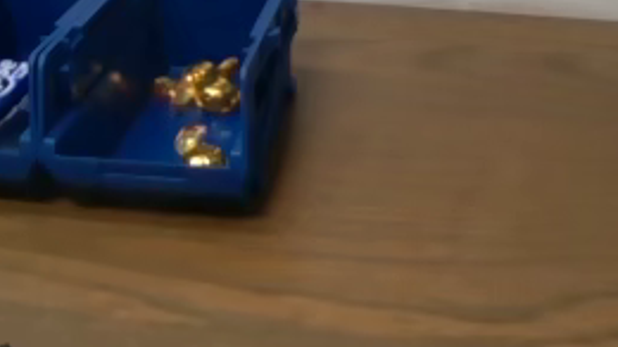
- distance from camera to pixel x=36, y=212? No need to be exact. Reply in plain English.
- The estimated depth of pixel x=36, y=212 from the camera is 40 cm.
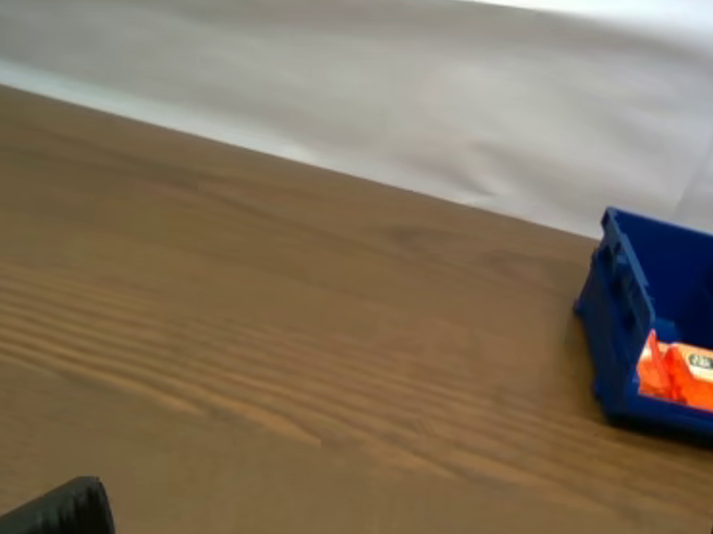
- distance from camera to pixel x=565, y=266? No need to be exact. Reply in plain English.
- The estimated depth of pixel x=565, y=266 from the camera is 54 cm.
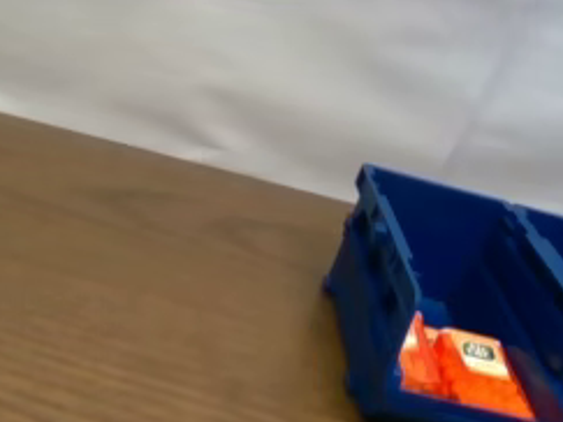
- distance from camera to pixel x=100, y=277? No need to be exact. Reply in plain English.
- The estimated depth of pixel x=100, y=277 from the camera is 43 cm.
